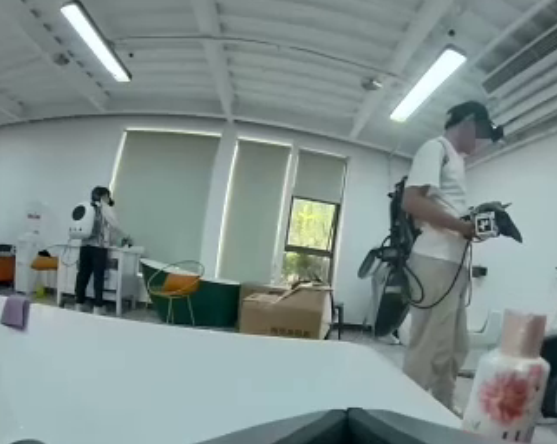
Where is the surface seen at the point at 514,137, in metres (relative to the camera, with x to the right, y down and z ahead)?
(2.398, -1.077, 2.119)

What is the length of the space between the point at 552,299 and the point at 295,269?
3.070 metres

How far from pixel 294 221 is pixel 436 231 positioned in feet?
9.383

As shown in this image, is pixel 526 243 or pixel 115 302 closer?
pixel 526 243

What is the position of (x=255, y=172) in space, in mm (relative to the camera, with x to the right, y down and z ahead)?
(-313, -680, 3756)

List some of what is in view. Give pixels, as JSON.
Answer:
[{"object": "bottle", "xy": [507, 382]}]

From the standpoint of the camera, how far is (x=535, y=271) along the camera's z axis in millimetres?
1602

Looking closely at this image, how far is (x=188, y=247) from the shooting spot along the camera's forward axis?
3.566m

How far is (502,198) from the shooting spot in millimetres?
2226

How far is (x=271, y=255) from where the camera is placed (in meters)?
3.590

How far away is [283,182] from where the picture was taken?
3742 mm

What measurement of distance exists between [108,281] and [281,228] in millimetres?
2254

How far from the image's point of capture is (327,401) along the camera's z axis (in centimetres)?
38.4

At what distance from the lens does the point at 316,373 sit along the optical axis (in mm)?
504

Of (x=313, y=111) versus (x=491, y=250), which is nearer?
(x=491, y=250)

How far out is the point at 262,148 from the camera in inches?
150.07

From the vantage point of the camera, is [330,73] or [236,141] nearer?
[330,73]

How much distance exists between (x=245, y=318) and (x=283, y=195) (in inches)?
77.46
